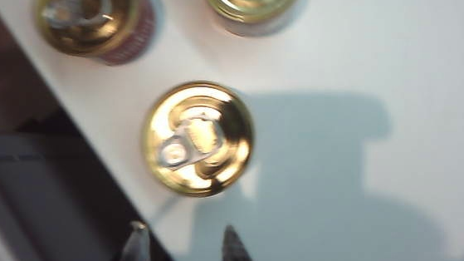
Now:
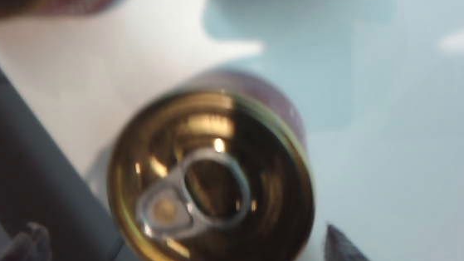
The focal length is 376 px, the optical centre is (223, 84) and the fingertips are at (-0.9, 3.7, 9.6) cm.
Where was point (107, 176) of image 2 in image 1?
[140, 136]
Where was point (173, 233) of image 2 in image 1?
[179, 166]
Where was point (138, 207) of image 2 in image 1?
[158, 153]
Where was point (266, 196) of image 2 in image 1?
[233, 138]
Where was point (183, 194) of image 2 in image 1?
[186, 141]
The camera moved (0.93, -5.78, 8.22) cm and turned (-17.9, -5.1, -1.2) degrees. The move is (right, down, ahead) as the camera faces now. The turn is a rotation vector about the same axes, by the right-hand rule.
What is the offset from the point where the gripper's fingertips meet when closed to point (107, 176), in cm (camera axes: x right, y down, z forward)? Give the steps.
In image 1: (140, 136)
Lens distortion: small
Without the rotation = (140, 136) rotated by (17.9, 5.1, 1.2) degrees = (175, 16)
Parallax in y = 16 - 176 = -160 px
Pixels from centre = 16 - 84 = -68 px
Depth = (focal length * move down - pixels from centre * move ahead) / parallax = (376 * (-5.78) - (-68) * 8.22) / (-160) = (-2173.28 - (-558.96)) / (-160) = -1614.32 / (-160) = 10.1 cm
Right of the camera = (x - centre x) * depth / focal length = (107 - 223) * 10.1 / 376 = -3.1 cm
Down from the camera = (y - centre y) * depth / focal length = (176 - 84) * 10.1 / 376 = 2.5 cm
From the fingertips = (right, down, depth) - fingertips = (-3.1, 2.5, 10.1) - (-0.9, 3.7, 9.6) = (-2.2, -1.2, 0.5) cm
Between the fingers? maybe
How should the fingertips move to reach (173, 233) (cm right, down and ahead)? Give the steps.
In image 1: (179, 166)
Lens distortion: small
Without the rotation = (179, 166) rotated by (17.9, 5.1, 1.2) degrees = (213, 46)
Parallax in y = 46 - 233 = -187 px
Pixels from centre = 46 - 84 = -38 px
Depth = (focal length * move down - pixels from centre * move ahead) / parallax = (376 * (-5.78) - (-38) * 8.22) / (-187) = (-2173.28 - (-312.36)) / (-187) = -1860.92 / (-187) = 10.0 cm
Right of the camera = (x - centre x) * depth / focal length = (173 - 223) * 10.0 / 376 = -1.3 cm
Down from the camera = (y - centre y) * depth / focal length = (233 - 84) * 10.0 / 376 = 4.0 cm
From the fingertips = (right, down, depth) - fingertips = (-1.3, 4.0, 10.0) - (-0.9, 3.7, 9.6) = (-0.4, 0.3, 0.4) cm
Between the fingers? yes
